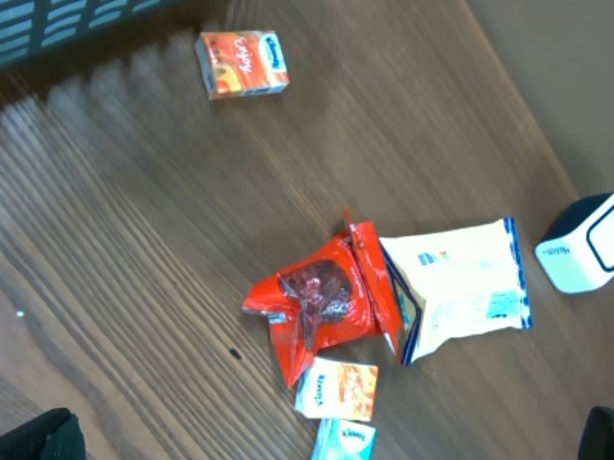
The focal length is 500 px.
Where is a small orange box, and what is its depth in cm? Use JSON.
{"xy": [241, 55], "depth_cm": 43.7}
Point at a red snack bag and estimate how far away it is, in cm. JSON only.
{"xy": [326, 302], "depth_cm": 43.5}
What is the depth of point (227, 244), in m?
0.44
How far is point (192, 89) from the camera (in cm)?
44.0
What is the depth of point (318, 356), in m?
0.47
